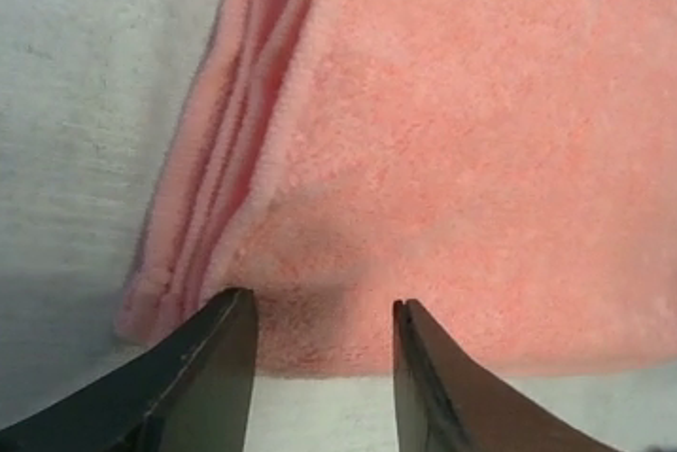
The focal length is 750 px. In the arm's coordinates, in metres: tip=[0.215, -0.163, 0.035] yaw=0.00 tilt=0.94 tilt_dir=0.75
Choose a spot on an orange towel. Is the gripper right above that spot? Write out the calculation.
Orange towel: pixel (466, 103)
Spot straight below the gripper: (295, 300)
Offset right in the image ≈ 0.050 m
Offset up in the image ≈ 0.036 m
Image right, in the arm's axes = (cos(yaw), sin(yaw)) = (cos(0.00), sin(0.00)) = (1.000, 0.000)
Image up, in the arm's axes = (-sin(yaw), cos(yaw)) = (0.000, 1.000)
Move = offset right × image right + offset up × image up = 0.050 × (1.000, 0.000) + 0.036 × (0.000, 1.000) = (0.050, 0.036) m
New position = tip + move = (0.215, -0.163) + (0.050, 0.036) = (0.265, -0.127) m
Distance to move = √(0.050² + 0.036²) = 0.062 m
Lined up (within 0.02 m)? 0.062 ≥ 0.02, so no
